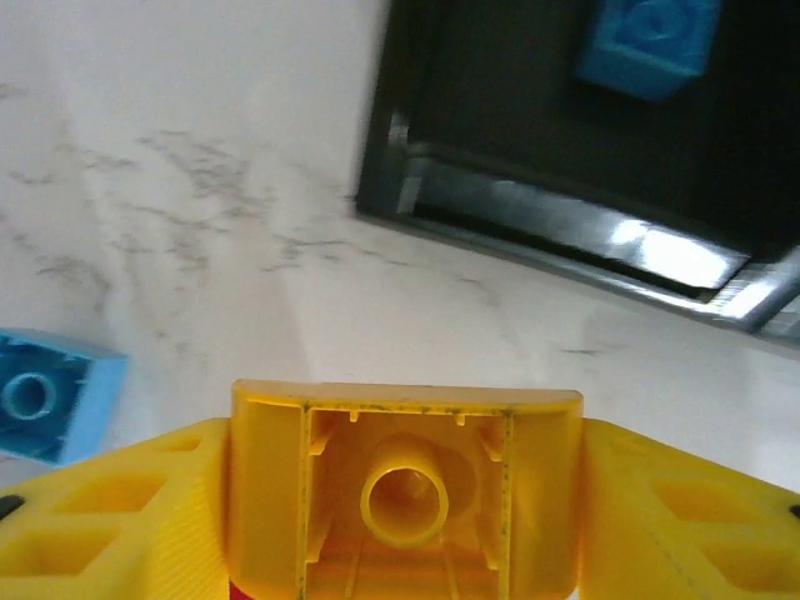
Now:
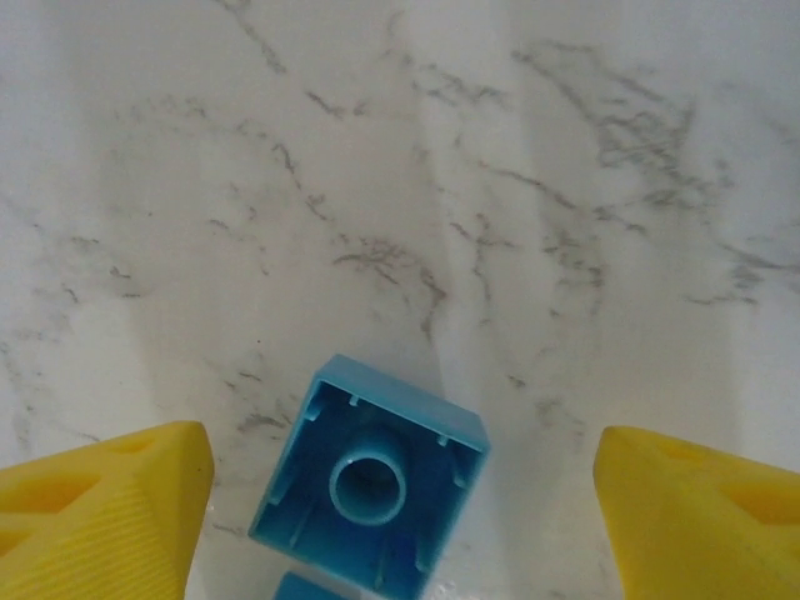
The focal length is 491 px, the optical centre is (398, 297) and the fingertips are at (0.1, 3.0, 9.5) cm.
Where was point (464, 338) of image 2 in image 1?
[124, 311]
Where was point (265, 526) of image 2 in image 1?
out of view
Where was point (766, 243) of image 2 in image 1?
[301, 231]
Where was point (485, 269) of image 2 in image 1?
[133, 267]
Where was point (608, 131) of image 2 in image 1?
[198, 178]
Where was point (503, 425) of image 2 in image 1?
[154, 363]
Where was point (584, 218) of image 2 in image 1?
[190, 229]
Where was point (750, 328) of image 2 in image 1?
[299, 282]
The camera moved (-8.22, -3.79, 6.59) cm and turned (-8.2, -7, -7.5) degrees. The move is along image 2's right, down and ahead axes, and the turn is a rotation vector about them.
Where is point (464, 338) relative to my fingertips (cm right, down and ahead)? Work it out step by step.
In image 1: (124, 311)
Lens distortion: small
Corrected for the turn = (124, 311) rotated by (8.2, 7, 7.5) degrees = (200, 211)
Shift in x = 200 - 464 = -264 px
Pixels from centre = 200 - 398 = -198 px
Depth = (focal length * move right - pixels from centre * move ahead) / shift = (491 * (-8.22) - (-198) * 6.59) / (-264) = (-4036.02 - (-1304.82)) / (-264) = -2731.2 / (-264) = 10.3 cm
Right of the camera = (x - centre x) * depth / focal length = (464 - 398) * 10.3 / 491 = 1.4 cm
Down from the camera = (y - centre y) * depth / focal length = (338 - 297) * 10.3 / 491 = 0.9 cm
From the fingertips = (right, down, depth) - fingertips = (1.4, 0.9, 10.3) - (0.1, 3.0, 9.5) = (1.3, -2.1, 0.8) cm
Between the fingers? no
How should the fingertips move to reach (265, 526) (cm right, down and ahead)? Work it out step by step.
In image 1: out of view, so can't triangulate
Depth: about 8.5 cm
Right of the camera = (x - centre x) * depth / focal length = (265 - 398) * 8.5 / 491 = -2.3 cm
Down from the camera = (y - centre y) * depth / focal length = (526 - 297) * 8.5 / 491 = 4.0 cm
From the fingertips = (right, down, depth) - fingertips = (-2.3, 4.0, 8.5) - (0.1, 3.0, 9.5) = (-2.4, 1.0, -1.0) cm
Between the fingers? maybe
